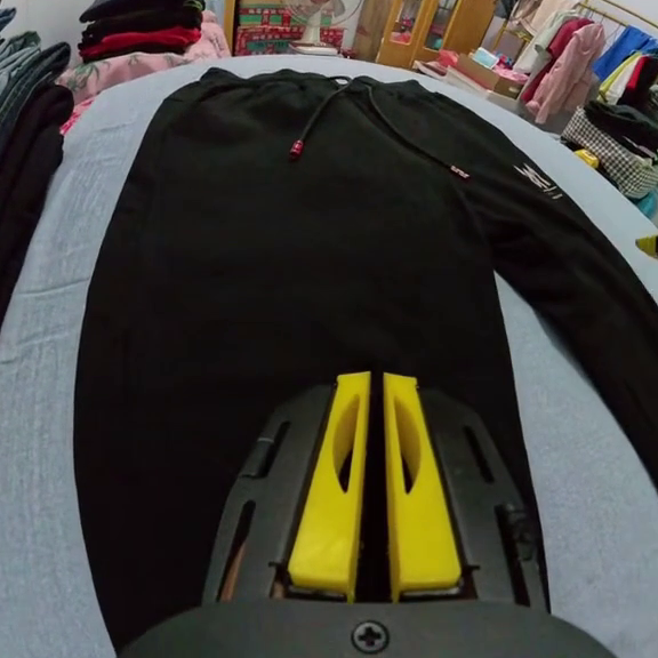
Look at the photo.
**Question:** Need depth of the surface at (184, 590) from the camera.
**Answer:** I'd estimate 10 cm.

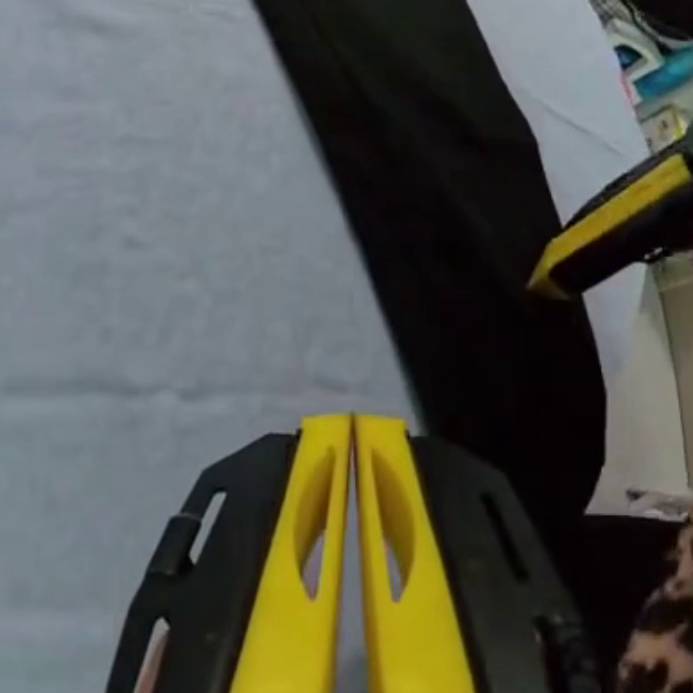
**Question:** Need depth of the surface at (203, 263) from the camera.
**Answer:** I'd estimate 21 cm.

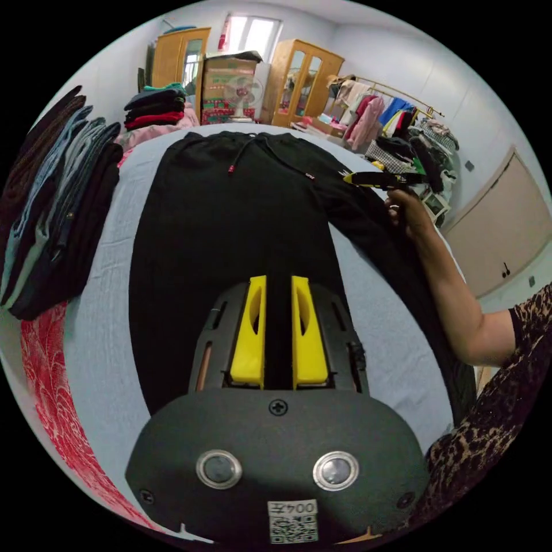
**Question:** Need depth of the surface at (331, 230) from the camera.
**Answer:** I'd estimate 22 cm.

